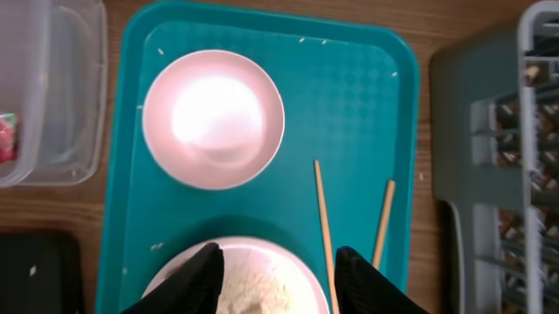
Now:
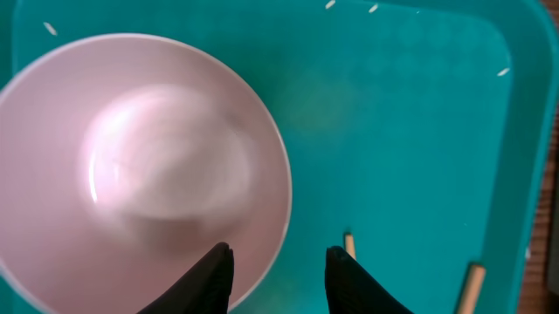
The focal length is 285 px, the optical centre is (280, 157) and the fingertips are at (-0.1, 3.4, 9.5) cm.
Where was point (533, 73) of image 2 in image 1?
[407, 74]
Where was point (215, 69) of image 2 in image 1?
[248, 65]
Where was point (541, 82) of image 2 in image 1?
[411, 78]
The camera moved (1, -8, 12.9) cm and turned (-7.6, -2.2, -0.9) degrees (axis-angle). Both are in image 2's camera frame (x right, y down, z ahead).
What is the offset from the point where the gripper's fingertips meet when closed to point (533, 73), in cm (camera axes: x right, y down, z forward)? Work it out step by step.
Same point in image 1: (407, 74)
Lens distortion: small
Without the rotation = (407, 74) rotated by (7.6, 2.2, 0.9) degrees = (429, 31)
Disparity in x = 429 - 533 = -104 px
Pixels from centre = 429 - 280 = 149 px
Depth = (focal length · move right - pixels from centre · move ahead) / disparity = (285 · 1 - 149 · 12.9) / (-104) = (285 - 1922.1) / (-104) = -1637.1 / (-104) = 15.7 cm
Right of the camera ≈ 14.1 cm
Down from the camera ≈ -4.7 cm
From the fingertips = (right, down, depth) - fingertips = (14.1, -4.7, 15.7) - (-0.1, 3.4, 9.5) = (14.2, -8.1, 6.2) cm
Between the fingers? no
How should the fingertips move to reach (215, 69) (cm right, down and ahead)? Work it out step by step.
Same point in image 1: (248, 65)
Lens distortion: small
Without the rotation = (248, 65) rotated by (7.6, 2.2, 0.9) degrees = (259, 21)
Disparity in y = 21 - 69 = -48 px
Pixels from centre = 21 - 157 = -136 px
Depth = (focal length · move down - pixels from centre · move ahead) / disparity = (285 · (-8) - (-136) · 12.9) / (-48) = (-2280 - (-1754.4)) / (-48) = -525.6 / (-48) = 11.0 cm
Right of the camera = (x - centre x) · depth / focal length = (215 - 280) · 11.0 / 285 = -2.5 cm
Down from the camera = (y - centre y) · depth / focal length = (69 - 157) · 11.0 / 285 = -3.4 cm
From the fingertips = (right, down, depth) - fingertips = (-2.5, -3.4, 11.0) - (-0.1, 3.4, 9.5) = (-2.4, -6.8, 1.5) cm
Between the fingers? no
